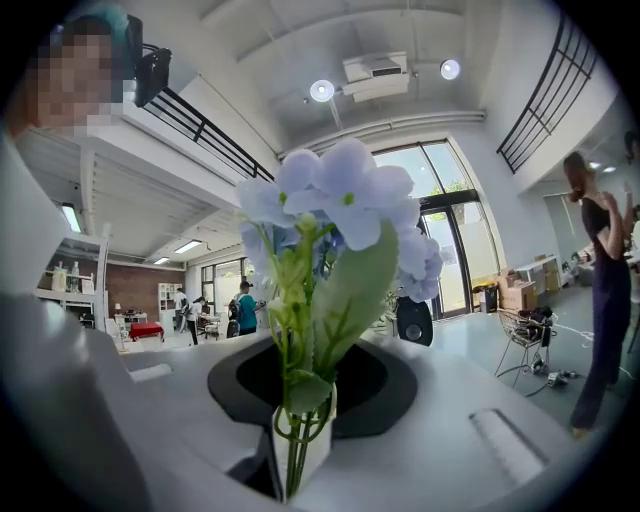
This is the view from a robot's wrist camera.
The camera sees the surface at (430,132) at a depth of 110.6in.
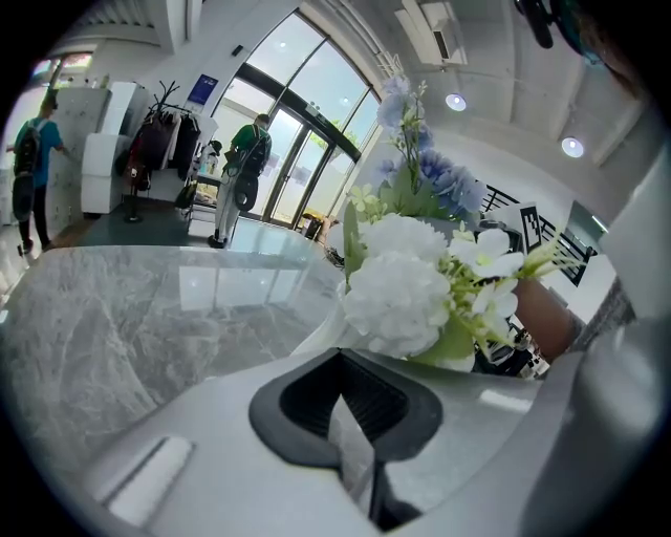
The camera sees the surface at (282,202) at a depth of 133.7in.
